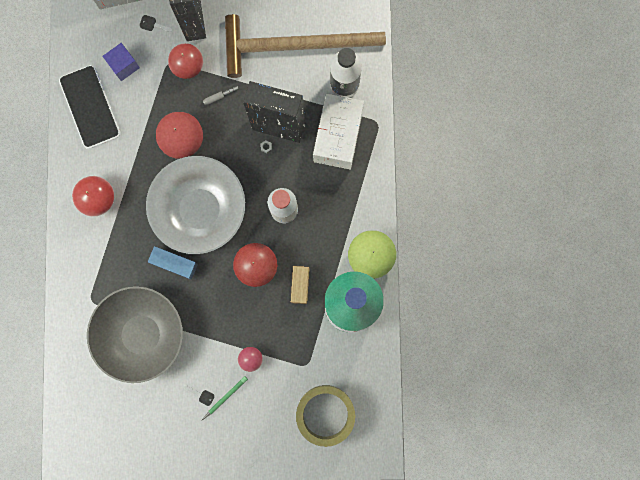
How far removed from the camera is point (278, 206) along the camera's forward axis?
4.670ft

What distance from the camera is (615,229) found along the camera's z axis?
248.5cm

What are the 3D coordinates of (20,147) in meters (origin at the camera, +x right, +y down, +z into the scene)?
(-0.872, -0.269, 2.525)

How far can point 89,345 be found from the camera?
1466 mm

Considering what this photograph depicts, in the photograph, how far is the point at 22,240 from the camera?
249.2 cm

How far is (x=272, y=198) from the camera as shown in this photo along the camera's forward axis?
142.5 cm

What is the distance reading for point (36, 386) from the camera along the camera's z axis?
8.013 feet

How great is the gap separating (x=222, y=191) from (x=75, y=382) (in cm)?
42.0

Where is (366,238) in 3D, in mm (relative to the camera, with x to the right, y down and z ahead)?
(79, -3, 1467)

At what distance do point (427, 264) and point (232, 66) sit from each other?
3.619 ft

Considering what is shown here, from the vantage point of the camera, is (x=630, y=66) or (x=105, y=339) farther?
(x=630, y=66)

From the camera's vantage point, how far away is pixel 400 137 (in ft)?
8.271

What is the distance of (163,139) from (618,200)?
1.510m

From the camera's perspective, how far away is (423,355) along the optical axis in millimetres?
2445

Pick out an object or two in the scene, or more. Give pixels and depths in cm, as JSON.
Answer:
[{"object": "box", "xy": [338, 131], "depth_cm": 149.9}, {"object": "bowl", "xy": [134, 334], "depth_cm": 151.6}]

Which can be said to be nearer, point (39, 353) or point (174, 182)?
point (174, 182)

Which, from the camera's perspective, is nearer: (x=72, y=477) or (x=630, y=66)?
(x=72, y=477)

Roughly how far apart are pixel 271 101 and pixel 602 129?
1.453 m
